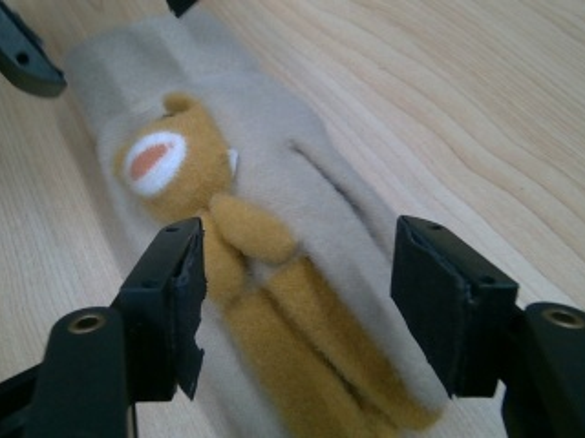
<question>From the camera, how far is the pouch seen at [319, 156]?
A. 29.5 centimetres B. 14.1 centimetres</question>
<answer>B</answer>
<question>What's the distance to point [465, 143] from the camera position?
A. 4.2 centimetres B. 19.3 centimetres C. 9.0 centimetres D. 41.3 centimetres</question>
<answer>B</answer>
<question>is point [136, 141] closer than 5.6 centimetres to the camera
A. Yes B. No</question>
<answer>B</answer>
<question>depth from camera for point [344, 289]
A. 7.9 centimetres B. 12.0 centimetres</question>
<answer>B</answer>
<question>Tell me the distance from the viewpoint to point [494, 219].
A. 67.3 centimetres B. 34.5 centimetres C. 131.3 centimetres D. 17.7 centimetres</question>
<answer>D</answer>
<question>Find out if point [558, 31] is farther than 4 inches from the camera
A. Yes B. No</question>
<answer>A</answer>
